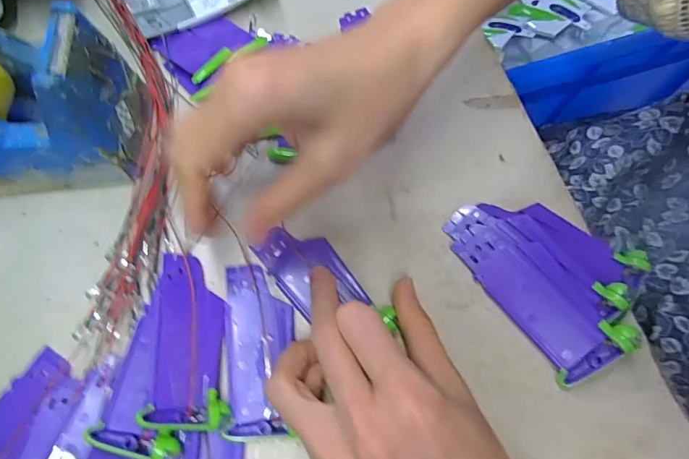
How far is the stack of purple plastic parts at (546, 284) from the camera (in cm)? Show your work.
Edges: (465, 205), (603, 369)
Actual size ≈ 11.7 cm
Size in the image = √((603 − 465)² + (369 − 205)²) = 214 px
Focal length ≈ 440 px
Distance = focal length × actual size / size in the image = 440 × 11.7 / 214 = 24.1 cm
